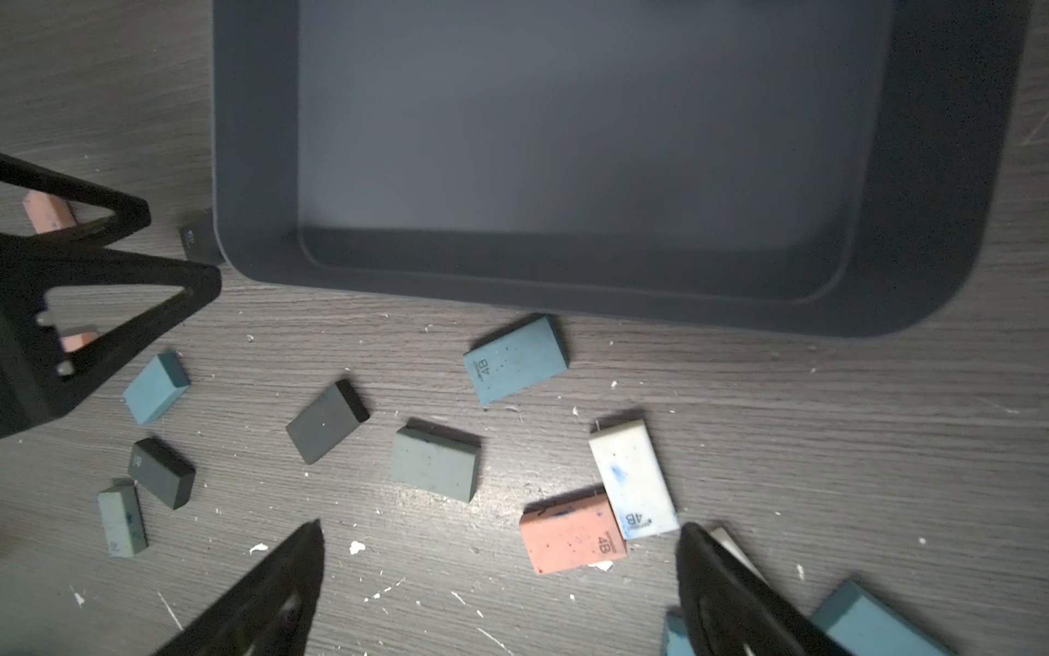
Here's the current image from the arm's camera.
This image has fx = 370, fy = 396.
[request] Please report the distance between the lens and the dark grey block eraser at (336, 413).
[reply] 20.2cm
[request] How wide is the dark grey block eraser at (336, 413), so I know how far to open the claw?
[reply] 2.5cm
